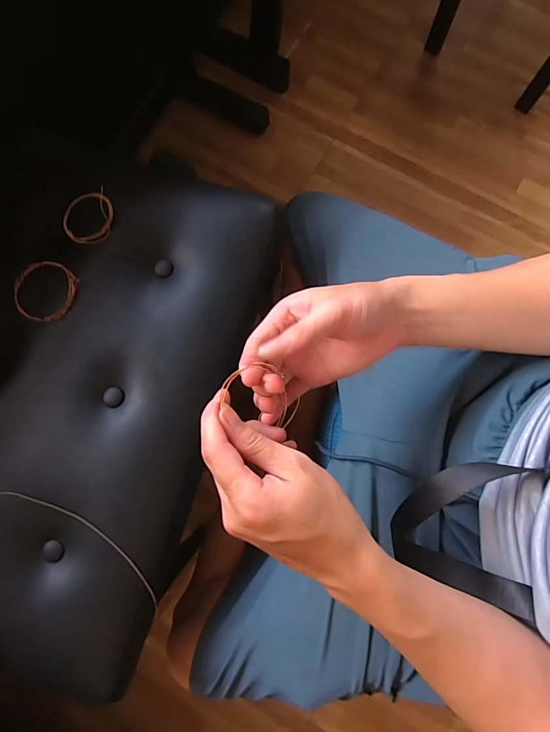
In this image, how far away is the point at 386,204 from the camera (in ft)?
3.329

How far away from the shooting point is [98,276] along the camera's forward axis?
1.381 feet

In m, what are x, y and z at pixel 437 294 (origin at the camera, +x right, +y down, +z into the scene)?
(0.130, -0.057, 0.314)

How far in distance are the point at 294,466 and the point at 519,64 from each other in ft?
4.722

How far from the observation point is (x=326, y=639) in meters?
0.388

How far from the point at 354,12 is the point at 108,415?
139.9cm

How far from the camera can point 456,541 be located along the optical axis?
364 mm

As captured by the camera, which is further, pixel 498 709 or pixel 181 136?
pixel 181 136

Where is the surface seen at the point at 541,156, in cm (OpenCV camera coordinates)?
(71.6, -56.1, 105.0)

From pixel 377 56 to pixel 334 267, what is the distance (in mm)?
976

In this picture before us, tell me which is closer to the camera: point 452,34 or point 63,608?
point 63,608

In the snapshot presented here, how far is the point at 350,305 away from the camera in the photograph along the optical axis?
0.275 metres

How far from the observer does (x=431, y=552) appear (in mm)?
358

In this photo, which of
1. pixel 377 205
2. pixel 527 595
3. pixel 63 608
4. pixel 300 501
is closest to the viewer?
pixel 300 501

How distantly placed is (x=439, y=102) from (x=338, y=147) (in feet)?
1.063

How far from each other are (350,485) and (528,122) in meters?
1.204

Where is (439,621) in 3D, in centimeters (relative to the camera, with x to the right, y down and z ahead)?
(10.7, 16.6, 25.4)

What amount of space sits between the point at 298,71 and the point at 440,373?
108.5 centimetres

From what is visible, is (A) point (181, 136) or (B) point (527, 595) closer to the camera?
(B) point (527, 595)

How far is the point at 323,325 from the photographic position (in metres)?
0.264

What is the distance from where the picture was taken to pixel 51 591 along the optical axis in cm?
38.0

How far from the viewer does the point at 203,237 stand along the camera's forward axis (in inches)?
17.24

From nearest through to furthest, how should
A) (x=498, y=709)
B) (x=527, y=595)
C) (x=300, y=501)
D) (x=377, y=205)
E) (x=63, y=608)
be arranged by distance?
(x=300, y=501)
(x=498, y=709)
(x=527, y=595)
(x=63, y=608)
(x=377, y=205)
